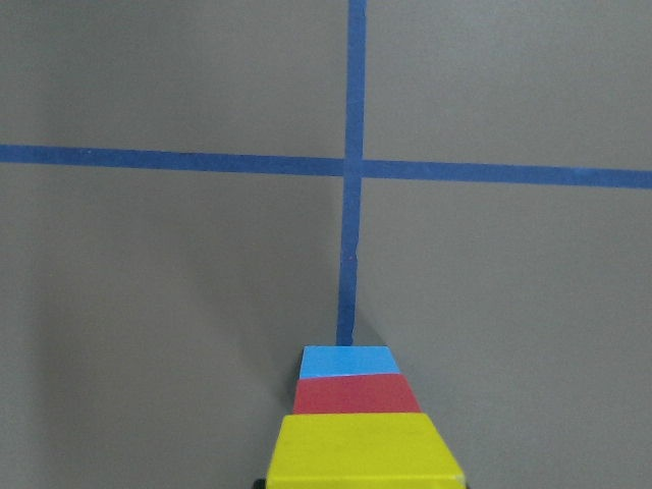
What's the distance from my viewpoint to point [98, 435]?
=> 27.1 centimetres
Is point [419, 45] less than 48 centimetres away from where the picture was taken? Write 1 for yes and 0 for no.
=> 1
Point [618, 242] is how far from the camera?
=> 26.1 centimetres
